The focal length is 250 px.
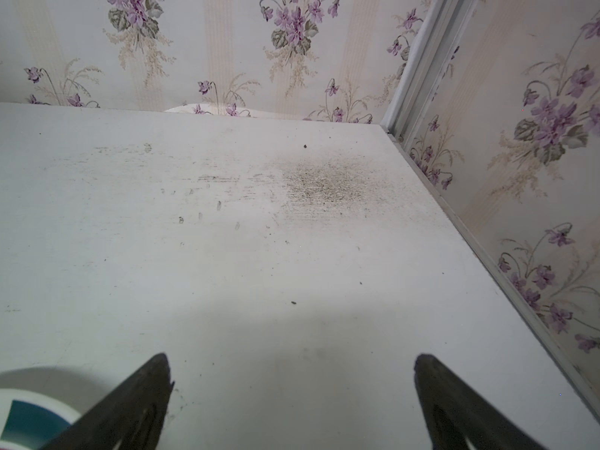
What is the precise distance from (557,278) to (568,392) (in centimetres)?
13.0

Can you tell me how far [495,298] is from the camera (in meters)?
0.236

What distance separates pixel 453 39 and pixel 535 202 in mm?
251

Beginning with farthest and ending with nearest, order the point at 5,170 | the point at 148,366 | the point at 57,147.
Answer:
the point at 57,147
the point at 5,170
the point at 148,366

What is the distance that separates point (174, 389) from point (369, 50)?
0.478 m

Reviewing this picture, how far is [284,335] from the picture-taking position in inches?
7.23

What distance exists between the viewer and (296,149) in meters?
0.353

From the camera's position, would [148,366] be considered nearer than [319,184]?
Yes

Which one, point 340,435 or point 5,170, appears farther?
point 5,170

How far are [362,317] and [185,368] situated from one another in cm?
13.1

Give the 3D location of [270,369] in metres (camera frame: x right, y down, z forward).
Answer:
(-0.020, 0.089, 0.167)

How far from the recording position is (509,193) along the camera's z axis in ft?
1.056

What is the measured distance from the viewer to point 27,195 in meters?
0.226

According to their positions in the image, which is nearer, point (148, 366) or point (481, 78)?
point (148, 366)

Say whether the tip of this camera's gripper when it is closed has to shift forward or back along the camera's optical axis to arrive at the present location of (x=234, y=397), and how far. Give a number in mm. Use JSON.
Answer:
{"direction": "forward", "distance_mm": 58}

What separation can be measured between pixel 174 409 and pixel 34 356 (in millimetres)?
95

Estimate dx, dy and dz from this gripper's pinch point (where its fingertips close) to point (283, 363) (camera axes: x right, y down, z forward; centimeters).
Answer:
(-0.8, 3.7, 7.6)

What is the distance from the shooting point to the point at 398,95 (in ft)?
1.509

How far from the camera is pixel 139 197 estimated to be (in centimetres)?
24.8

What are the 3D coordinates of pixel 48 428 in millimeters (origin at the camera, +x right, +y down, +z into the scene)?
(-129, 97, 123)

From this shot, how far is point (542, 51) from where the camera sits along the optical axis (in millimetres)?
285

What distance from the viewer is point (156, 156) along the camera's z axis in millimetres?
294

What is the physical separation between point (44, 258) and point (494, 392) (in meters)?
0.347

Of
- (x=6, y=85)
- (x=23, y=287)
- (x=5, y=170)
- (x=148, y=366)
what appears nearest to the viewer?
(x=148, y=366)

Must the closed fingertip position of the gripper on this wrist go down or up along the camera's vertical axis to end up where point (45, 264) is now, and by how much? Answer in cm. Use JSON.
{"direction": "up", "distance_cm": 2.2}

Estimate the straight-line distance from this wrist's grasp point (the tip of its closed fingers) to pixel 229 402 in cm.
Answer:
8.5

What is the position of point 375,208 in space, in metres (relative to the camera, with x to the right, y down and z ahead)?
(0.086, -0.018, 0.294)
